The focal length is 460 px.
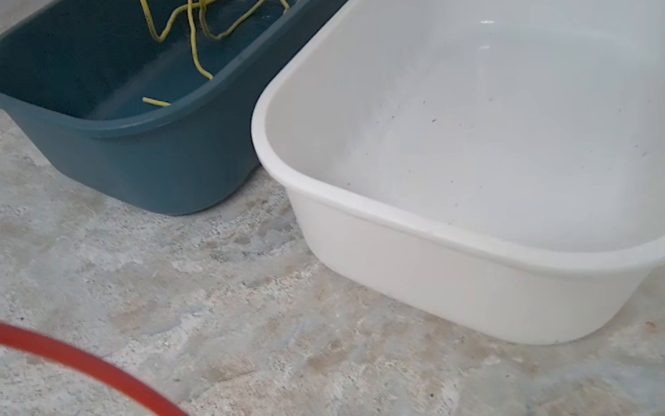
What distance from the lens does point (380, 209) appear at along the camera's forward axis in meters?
0.145

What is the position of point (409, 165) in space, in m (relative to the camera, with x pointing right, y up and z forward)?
(0.041, 0.019, 0.251)

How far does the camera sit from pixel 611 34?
290mm

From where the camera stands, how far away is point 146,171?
0.216 metres

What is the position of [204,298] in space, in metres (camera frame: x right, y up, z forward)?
(-0.061, -0.041, 0.212)

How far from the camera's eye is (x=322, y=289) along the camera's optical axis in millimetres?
206

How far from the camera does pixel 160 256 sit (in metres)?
0.233

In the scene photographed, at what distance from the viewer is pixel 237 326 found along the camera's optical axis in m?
0.199

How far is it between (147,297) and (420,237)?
142 millimetres

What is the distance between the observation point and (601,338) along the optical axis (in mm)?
173

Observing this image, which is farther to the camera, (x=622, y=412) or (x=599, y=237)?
(x=599, y=237)

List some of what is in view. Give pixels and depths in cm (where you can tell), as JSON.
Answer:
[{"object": "blue-green tub", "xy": [128, 168], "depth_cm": 21.6}, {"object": "thin red-orange wire", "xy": [96, 364]}, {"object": "glossy white tub", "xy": [479, 279], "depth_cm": 14.5}]

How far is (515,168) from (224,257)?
15.5cm

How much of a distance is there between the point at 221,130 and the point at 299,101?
0.040 m

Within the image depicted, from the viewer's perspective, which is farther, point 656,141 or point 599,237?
point 656,141

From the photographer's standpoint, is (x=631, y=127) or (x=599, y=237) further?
(x=631, y=127)

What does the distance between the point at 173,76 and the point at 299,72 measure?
17.1 cm

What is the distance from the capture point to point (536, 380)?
0.165 m
